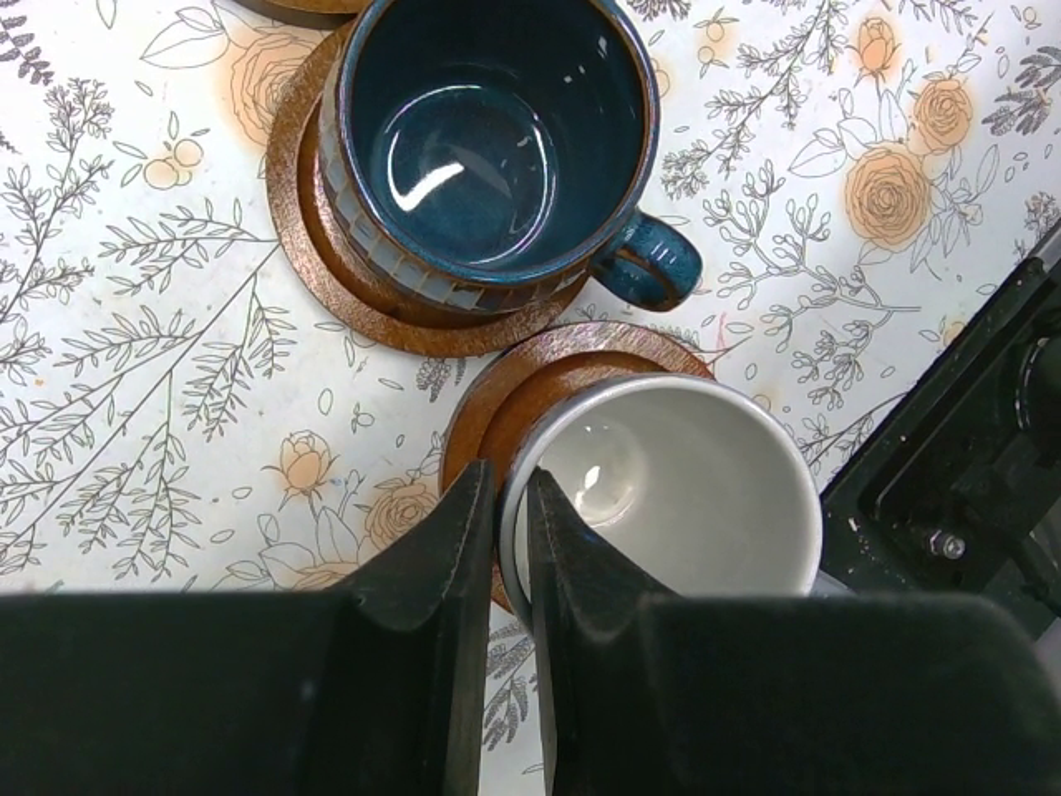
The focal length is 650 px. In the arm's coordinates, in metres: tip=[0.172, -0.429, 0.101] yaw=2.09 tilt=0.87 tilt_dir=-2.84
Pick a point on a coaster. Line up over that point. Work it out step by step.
Coaster: at (561, 360)
Where the gripper would land: (511, 482)
Error right in the image ≈ 0.033 m
Error up in the image ≈ 0.030 m
Image right, in the arm's axes = (cos(yaw), sin(yaw)) = (cos(2.09), sin(2.09)) = (-0.496, 0.868)
Image up, in the arm's axes = (-sin(yaw), cos(yaw)) = (-0.868, -0.496)
Move = error right × image right + error up × image up = 0.033 × (-0.496, 0.868) + 0.030 × (-0.868, -0.496) = (-0.042, 0.014) m
New position = tip + move = (0.172, -0.429) + (-0.042, 0.014) = (0.130, -0.415) m
Distance to move = √((-0.042)² + 0.014²) = 0.044 m
Lined up to begin with (within 0.02 m)? 0.044 ≥ 0.02, so no
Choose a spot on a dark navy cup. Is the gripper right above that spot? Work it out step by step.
Dark navy cup: at (491, 125)
Where the gripper would land: (511, 482)
Error right in the image ≈ 0.007 m (as if seen from straight overhead; perspective puts the point's pixel left of the landing spot)
Error up in the image ≈ 0.102 m
Image right, in the arm's axes = (cos(yaw), sin(yaw)) = (cos(2.09), sin(2.09)) = (-0.496, 0.868)
Image up, in the arm's axes = (-sin(yaw), cos(yaw)) = (-0.868, -0.496)
Move = error right × image right + error up × image up = 0.007 × (-0.496, 0.868) + 0.102 × (-0.868, -0.496) = (-0.092, -0.045) m
New position = tip + move = (0.172, -0.429) + (-0.092, -0.045) = (0.080, -0.474) m
Distance to move = √((-0.092)² + (-0.045)²) = 0.102 m
Lined up (within 0.02 m)? 0.102 ≥ 0.02, so no
